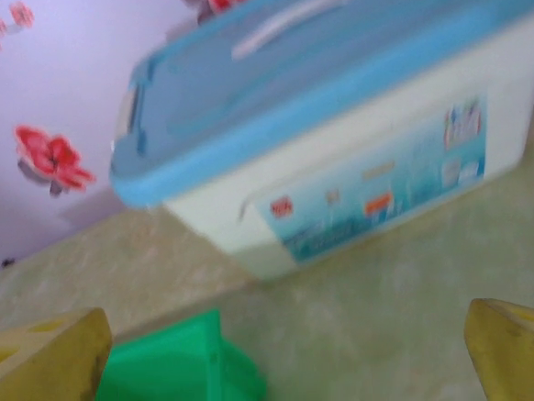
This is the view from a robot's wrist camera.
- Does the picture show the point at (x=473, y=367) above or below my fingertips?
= below
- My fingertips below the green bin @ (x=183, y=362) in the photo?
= no
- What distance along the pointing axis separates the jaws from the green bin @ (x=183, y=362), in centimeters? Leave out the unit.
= 13.0
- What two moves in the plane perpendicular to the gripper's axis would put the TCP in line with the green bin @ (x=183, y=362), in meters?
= 0.079 to the left; 0.180 down
